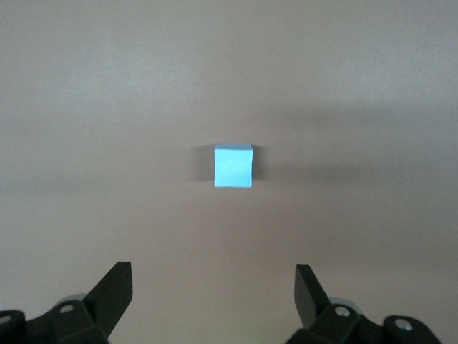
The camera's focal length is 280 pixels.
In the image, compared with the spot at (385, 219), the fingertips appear lower.
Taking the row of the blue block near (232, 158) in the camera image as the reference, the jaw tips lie below it.
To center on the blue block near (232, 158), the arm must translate right.
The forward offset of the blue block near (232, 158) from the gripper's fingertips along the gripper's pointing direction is 268 mm.
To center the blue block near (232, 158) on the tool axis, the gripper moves 12 mm right and 65 mm up.
